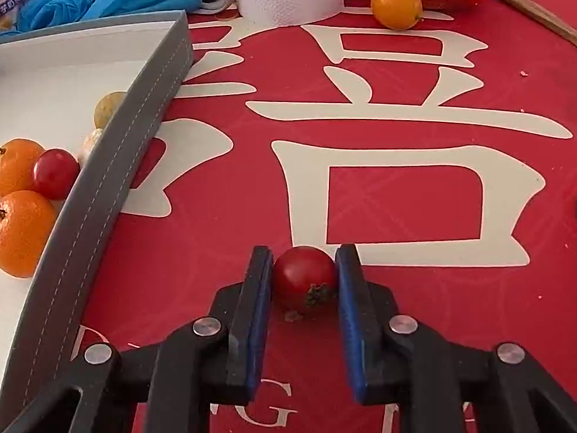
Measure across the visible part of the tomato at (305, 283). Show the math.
Real size ≈ 1.9 cm
Edges: (288, 249), (317, 306)
Size in the image = √((317 - 288)² + (306 - 249)²) = 64 px
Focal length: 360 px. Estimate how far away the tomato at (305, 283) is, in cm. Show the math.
Distance = focal length · real size / size in the image = 360 · 1.9 / 64 = 10.7 cm
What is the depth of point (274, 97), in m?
0.169
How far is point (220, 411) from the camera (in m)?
0.086
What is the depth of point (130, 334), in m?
0.100
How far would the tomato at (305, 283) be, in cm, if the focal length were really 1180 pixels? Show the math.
Distance = focal length · real size / size in the image = 1180 · 1.9 / 64 = 35.0 cm
